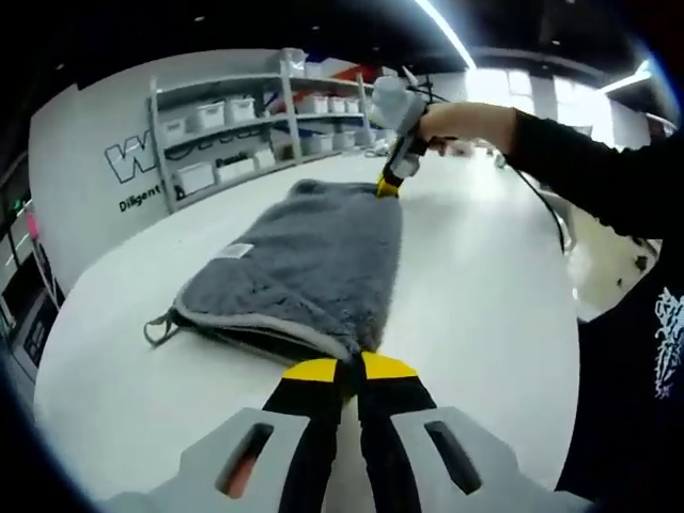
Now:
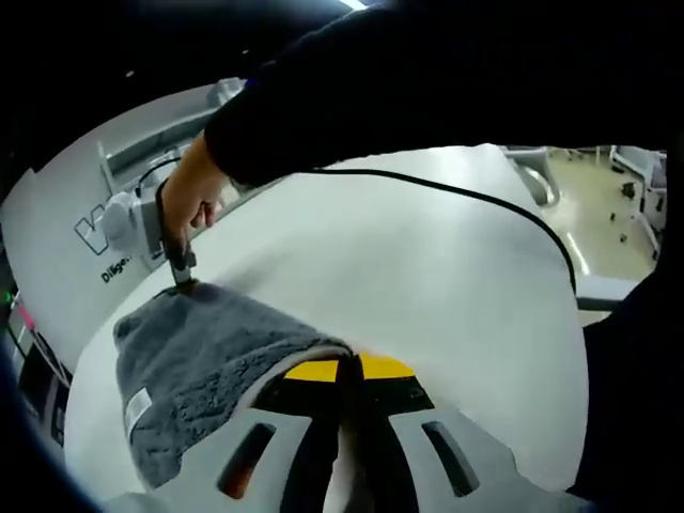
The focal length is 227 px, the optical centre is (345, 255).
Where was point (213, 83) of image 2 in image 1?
[276, 49]
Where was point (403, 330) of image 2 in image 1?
[461, 278]
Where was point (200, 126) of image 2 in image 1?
[254, 87]
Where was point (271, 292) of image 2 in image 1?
hidden
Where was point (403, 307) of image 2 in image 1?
[460, 266]
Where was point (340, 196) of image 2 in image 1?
hidden
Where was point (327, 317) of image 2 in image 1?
[402, 262]
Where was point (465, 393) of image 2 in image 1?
[503, 319]
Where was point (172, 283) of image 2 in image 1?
hidden
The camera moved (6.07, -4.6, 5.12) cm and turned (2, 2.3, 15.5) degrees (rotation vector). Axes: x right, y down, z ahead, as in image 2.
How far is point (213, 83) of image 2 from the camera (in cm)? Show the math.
Same point in image 1: (276, 49)
Lens distortion: too large to triangulate
Depth by eye: about 220.9 cm
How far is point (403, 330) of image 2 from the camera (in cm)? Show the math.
Same point in image 1: (461, 278)
Lens distortion: too large to triangulate
Depth by eye: about 13.0 cm
